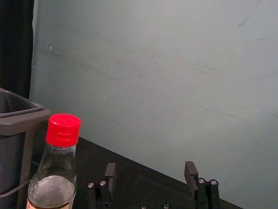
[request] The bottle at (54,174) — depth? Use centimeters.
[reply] It's roughly 16.4 cm from the lens.
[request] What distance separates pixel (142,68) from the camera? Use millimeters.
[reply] It's about 671 mm away.
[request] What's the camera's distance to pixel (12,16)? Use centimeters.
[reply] I'd say 70.4 cm.
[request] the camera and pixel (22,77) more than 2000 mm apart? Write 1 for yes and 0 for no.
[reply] 0
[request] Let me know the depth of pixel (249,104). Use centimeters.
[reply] Roughly 58.3 cm from the viewpoint.
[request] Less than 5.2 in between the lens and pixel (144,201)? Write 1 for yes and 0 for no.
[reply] 0
